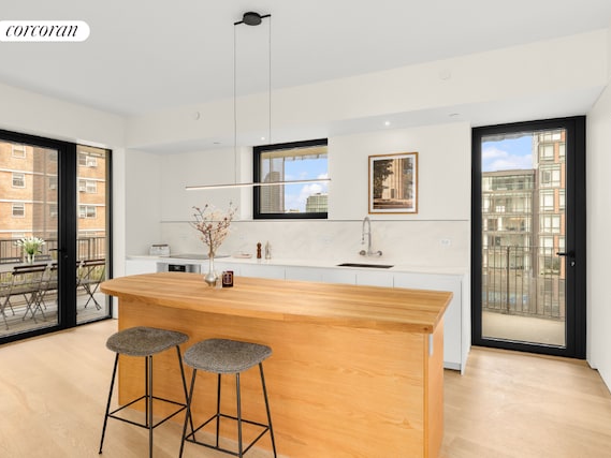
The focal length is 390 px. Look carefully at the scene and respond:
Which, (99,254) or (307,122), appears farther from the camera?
(99,254)

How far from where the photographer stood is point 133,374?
2.85m

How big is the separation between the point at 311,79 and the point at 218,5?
4.73ft

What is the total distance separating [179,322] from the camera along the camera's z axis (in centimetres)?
267

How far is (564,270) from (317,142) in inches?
121

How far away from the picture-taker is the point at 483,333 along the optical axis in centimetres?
414

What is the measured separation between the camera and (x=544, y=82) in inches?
120

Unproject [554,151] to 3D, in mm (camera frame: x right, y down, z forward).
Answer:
(2496, -774, 3830)

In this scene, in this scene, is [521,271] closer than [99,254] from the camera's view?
Yes

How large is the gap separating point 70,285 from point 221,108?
2916 millimetres

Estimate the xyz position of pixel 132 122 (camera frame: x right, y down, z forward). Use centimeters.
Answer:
(-231, -143, 530)

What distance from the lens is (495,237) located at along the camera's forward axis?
4086 millimetres

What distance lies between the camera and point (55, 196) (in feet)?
15.9

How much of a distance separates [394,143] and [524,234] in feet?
5.41

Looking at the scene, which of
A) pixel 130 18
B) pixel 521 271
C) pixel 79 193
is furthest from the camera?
pixel 79 193

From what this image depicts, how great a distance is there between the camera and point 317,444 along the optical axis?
2.17m

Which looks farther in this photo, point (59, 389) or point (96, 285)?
point (96, 285)

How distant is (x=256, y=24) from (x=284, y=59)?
26.9 inches

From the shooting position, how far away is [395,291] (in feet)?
8.03

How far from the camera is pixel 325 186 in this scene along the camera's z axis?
15.9 feet

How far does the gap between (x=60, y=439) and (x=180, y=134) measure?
3505 mm

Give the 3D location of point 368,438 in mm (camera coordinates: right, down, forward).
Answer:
(332, 1093, 2026)

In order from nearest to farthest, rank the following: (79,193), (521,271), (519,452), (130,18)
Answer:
(519,452)
(130,18)
(521,271)
(79,193)
